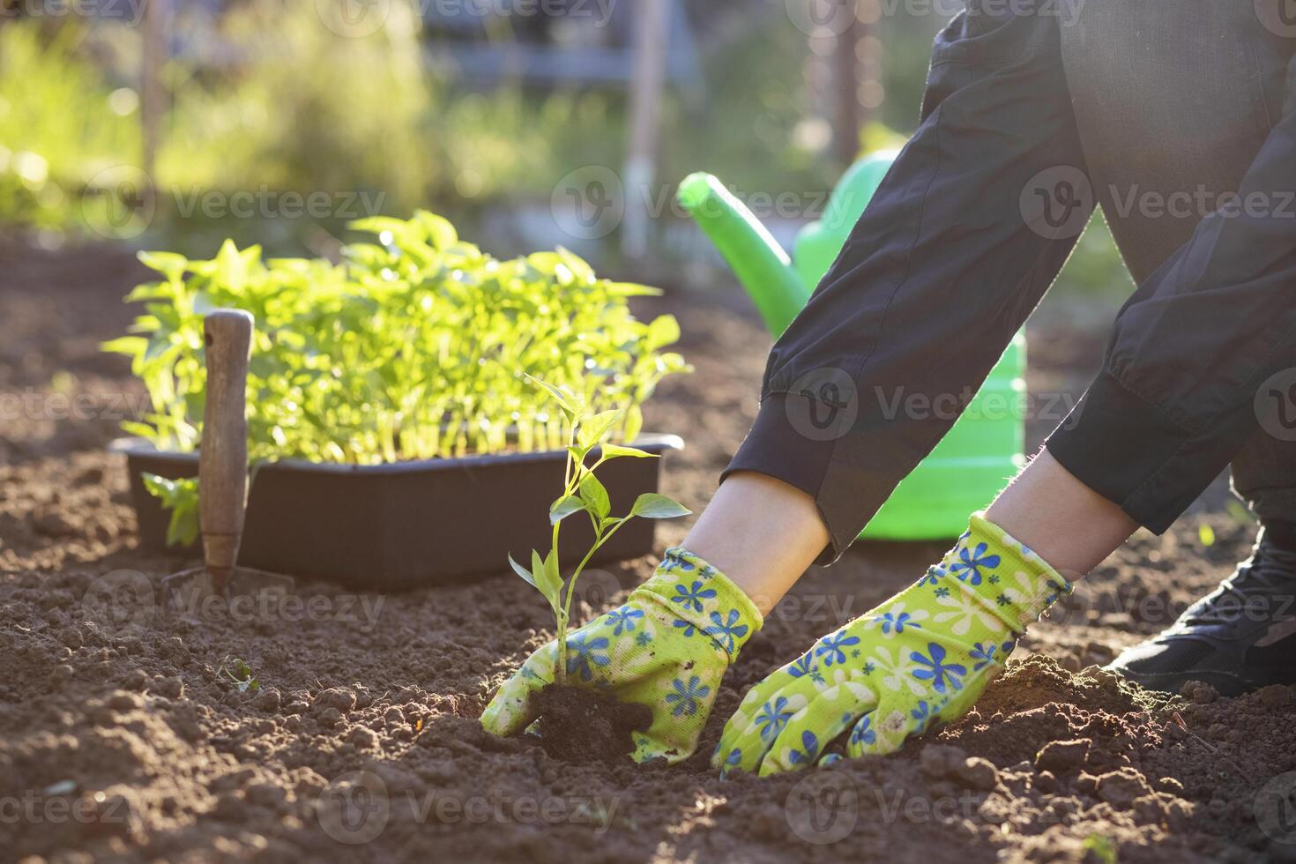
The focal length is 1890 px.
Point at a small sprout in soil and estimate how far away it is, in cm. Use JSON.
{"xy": [586, 502], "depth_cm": 102.0}
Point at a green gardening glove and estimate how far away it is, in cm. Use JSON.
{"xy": [898, 659], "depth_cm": 95.5}
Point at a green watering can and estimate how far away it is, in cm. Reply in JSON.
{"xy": [785, 300], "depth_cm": 130.0}
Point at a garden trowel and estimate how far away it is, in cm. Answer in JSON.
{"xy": [222, 473], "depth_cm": 114.6}
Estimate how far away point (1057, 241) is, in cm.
106.5
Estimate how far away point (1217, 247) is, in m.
0.933
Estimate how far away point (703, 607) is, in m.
0.971
